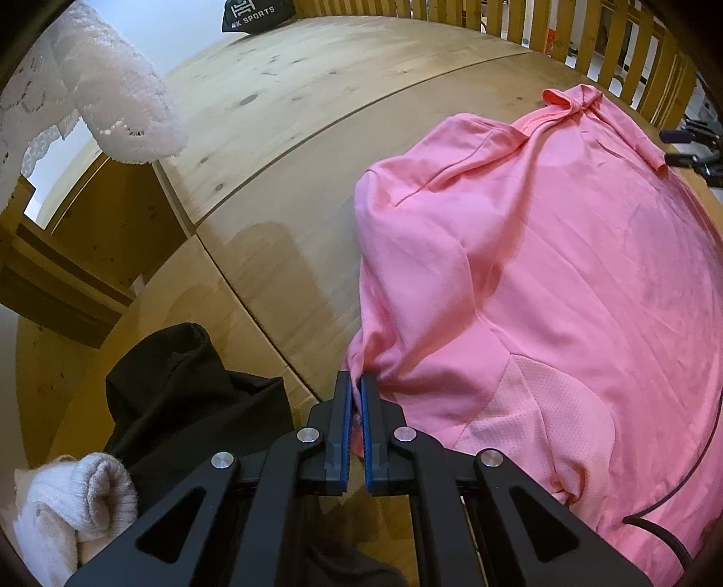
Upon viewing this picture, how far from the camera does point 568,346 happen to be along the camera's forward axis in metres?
0.10

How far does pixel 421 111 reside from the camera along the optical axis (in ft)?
0.63

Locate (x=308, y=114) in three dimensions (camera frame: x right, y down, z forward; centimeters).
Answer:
(-4.6, -17.7, 21.2)

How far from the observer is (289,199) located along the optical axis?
0.17 m

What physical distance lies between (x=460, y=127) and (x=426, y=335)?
0.15 m

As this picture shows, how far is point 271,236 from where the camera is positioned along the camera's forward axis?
0.16 m

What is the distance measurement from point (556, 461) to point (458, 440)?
0.170 feet

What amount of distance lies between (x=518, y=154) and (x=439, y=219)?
101 millimetres

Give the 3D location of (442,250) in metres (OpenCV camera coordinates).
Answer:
(0.037, -0.023, 0.115)

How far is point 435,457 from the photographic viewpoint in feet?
0.20

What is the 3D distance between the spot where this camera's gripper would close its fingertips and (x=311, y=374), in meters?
0.02

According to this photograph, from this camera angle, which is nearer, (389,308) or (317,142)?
(389,308)

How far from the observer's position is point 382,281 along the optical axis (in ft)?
0.40

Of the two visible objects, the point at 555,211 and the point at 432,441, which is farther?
the point at 555,211

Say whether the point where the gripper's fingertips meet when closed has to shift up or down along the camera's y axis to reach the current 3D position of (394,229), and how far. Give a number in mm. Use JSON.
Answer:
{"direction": "up", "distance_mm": 69}

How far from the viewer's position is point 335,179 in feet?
0.56

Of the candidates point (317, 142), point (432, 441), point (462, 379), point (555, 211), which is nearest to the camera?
point (432, 441)

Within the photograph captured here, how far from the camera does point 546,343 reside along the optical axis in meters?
0.11

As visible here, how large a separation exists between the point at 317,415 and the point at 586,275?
0.16m

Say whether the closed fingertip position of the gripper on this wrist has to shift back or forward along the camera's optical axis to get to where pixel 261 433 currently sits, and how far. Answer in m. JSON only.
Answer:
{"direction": "back", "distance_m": 0.024}

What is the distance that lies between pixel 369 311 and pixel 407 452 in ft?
0.22

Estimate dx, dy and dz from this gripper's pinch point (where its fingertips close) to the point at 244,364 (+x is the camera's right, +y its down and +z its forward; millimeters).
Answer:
(-61, -2, 7)

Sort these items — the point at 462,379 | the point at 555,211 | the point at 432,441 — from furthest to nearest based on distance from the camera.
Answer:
1. the point at 555,211
2. the point at 462,379
3. the point at 432,441

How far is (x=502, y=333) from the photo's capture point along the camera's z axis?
0.11 meters

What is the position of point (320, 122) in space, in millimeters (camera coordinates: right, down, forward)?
(-33, -158, 202)

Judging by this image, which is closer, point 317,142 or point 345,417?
point 345,417

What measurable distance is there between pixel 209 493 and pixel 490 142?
0.22 meters
